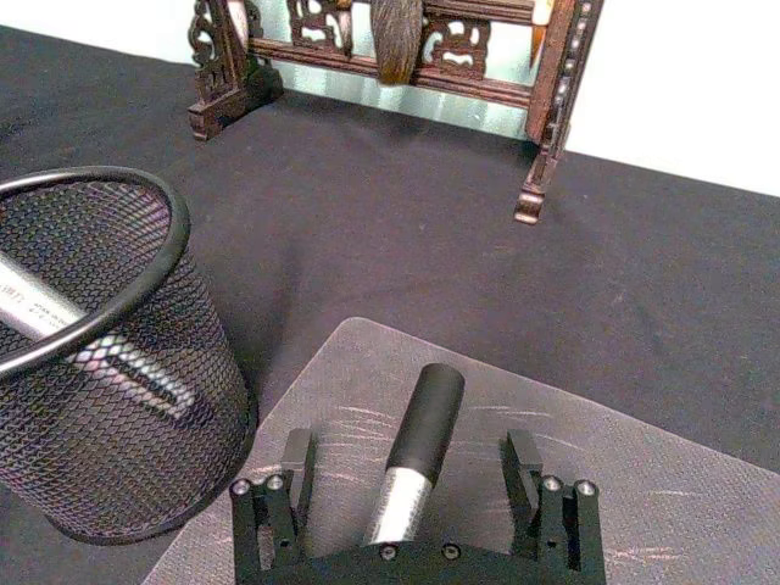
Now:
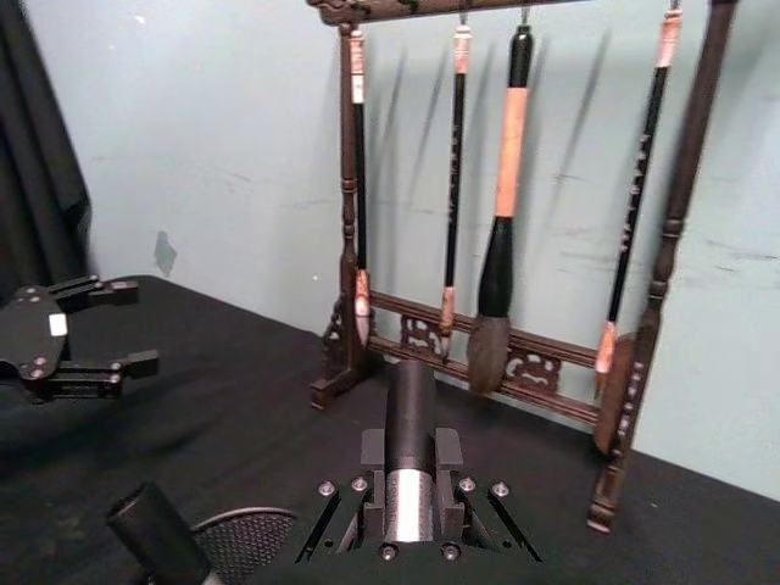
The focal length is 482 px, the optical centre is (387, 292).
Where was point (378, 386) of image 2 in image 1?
[277, 113]
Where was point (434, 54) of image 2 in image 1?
out of view
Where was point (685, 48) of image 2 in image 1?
out of view
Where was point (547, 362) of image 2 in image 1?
[473, 30]
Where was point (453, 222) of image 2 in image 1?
out of view
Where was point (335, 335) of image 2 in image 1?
[206, 37]
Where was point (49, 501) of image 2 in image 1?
out of view
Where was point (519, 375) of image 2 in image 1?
[439, 58]
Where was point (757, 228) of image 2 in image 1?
out of view
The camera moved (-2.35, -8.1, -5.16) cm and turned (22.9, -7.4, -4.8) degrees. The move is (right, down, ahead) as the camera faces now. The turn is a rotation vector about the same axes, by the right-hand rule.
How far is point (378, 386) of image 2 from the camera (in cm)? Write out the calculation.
In image 1: (277, 113)
Lens distortion: small
With the camera's turn undone = (277, 113) rotated by (-22.9, 7.4, 4.8) degrees = (353, 309)
Parallax in y = 309 - 386 = -77 px
Pixels from centre = 309 - 292 = 17 px
Depth = (focal length · move down - pixels from centre · move ahead) / parallax = (482 · (-8.1) - 17 · (-5.16)) / (-77) = (-3904.2 - (-87.72)) / (-77) = -3816.48 / (-77) = 49.6 cm
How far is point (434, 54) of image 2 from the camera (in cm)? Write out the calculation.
In image 1: out of view, so can't triangulate
Depth ≈ 39.6 cm
